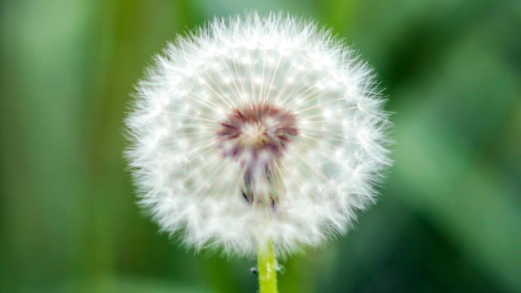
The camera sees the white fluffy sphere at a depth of 13.6cm.
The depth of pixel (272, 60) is 14.7cm.
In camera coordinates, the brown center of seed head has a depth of 13.5cm.
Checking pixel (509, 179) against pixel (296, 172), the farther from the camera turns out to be pixel (509, 179).
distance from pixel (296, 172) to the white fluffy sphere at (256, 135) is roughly 0.9cm
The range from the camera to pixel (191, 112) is 14.7cm.
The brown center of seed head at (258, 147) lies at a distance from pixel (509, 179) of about 6.4cm.
